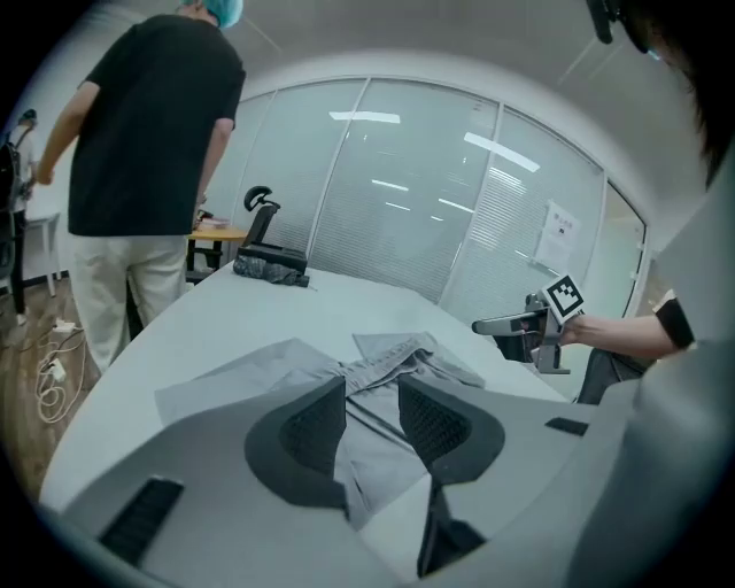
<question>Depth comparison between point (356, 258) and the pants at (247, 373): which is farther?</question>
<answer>Point (356, 258)</answer>
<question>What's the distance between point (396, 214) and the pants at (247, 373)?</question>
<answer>46.5 in</answer>
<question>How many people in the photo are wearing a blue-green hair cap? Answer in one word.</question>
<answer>One</answer>
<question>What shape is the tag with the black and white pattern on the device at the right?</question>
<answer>The tag is square.</answer>
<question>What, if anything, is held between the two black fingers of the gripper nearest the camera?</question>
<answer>Nothing clearly; they are open above grey fabric.</answer>
